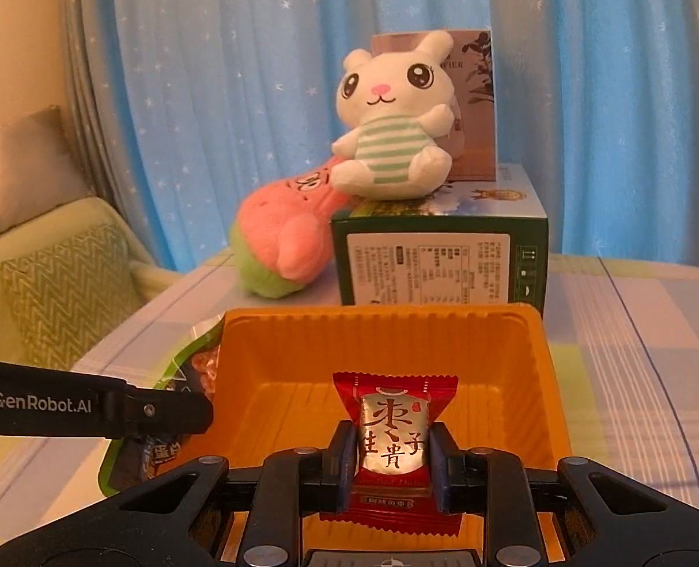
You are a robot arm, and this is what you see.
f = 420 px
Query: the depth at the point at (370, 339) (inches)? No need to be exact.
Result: roughly 14 inches
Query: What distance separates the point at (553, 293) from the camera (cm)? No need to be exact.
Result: roughly 47 centimetres
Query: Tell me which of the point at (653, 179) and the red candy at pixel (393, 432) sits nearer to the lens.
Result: the red candy at pixel (393, 432)
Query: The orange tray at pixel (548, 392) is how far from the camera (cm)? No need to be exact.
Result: roughly 24 centimetres
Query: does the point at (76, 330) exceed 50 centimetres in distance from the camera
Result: yes
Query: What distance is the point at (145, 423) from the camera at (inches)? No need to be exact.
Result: roughly 5 inches
